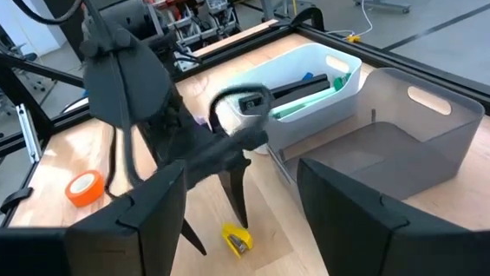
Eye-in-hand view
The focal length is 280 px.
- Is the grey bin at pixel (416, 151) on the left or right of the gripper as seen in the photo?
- From what I can see, right.
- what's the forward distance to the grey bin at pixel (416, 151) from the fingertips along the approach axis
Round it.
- Looks like 13 cm.
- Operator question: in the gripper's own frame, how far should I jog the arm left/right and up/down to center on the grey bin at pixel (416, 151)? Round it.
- Shift 17 cm to the right and 6 cm down.
